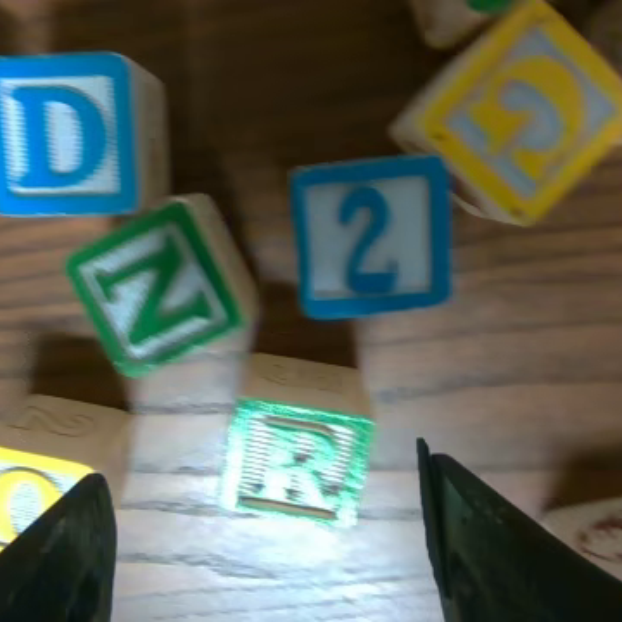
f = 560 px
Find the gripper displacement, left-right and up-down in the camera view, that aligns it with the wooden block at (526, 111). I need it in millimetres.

Right: 50 mm and up: 62 mm.

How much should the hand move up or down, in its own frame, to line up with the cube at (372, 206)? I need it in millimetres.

Up: 44 mm.

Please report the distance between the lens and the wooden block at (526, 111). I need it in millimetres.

Around 102 mm.

